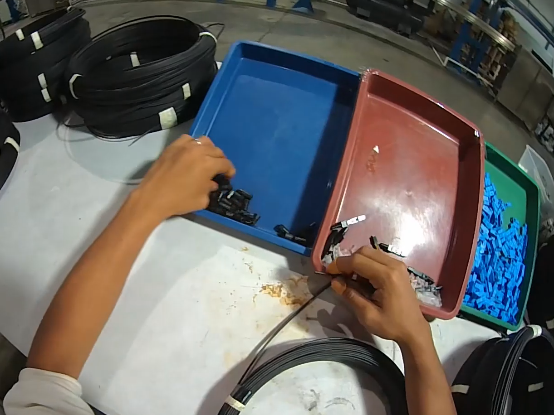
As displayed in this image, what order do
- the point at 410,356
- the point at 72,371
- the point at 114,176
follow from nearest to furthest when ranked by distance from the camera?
the point at 72,371
the point at 410,356
the point at 114,176

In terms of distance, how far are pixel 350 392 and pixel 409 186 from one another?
32.4 centimetres

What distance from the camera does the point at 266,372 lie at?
266 millimetres

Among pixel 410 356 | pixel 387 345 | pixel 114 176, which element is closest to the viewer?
pixel 410 356

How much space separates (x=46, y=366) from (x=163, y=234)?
0.244 m

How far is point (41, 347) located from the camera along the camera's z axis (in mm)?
177

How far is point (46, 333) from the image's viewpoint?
0.612ft

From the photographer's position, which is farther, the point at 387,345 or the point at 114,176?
the point at 114,176

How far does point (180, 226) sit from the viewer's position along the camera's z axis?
15.14 inches

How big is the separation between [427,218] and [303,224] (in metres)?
0.218

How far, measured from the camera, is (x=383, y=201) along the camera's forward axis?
42.2 cm

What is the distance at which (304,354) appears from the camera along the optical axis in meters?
0.283

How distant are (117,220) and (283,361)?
0.244m

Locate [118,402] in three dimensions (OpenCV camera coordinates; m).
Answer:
(-0.181, 0.240, 0.237)

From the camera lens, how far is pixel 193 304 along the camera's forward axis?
13.03 inches

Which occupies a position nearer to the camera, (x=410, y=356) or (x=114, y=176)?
(x=410, y=356)

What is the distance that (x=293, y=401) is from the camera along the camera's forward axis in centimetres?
28.6

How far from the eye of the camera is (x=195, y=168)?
316mm

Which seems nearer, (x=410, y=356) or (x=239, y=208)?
(x=410, y=356)

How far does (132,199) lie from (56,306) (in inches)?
5.83

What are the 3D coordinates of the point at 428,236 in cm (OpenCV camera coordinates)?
(25.6, 4.4, 41.7)

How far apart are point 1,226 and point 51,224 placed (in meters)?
0.118

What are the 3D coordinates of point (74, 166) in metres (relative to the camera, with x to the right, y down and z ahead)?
(-0.363, -0.083, 0.407)
